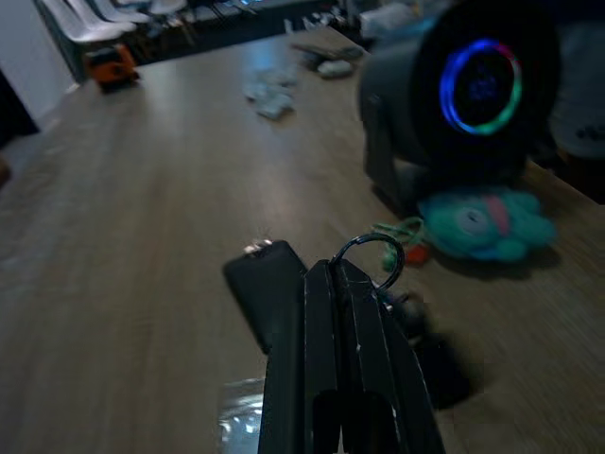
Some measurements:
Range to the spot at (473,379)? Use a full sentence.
The distance from the camera to the spot at (473,379) is 23.6 cm.

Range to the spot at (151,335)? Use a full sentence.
The distance from the camera to the spot at (151,335) is 30.0 cm.

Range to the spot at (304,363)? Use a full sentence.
The distance from the camera to the spot at (304,363) is 7.0 cm.

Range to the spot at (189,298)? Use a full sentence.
The distance from the camera to the spot at (189,298) is 32.4 cm.

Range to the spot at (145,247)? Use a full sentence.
The distance from the camera to the spot at (145,247) is 38.7 cm.

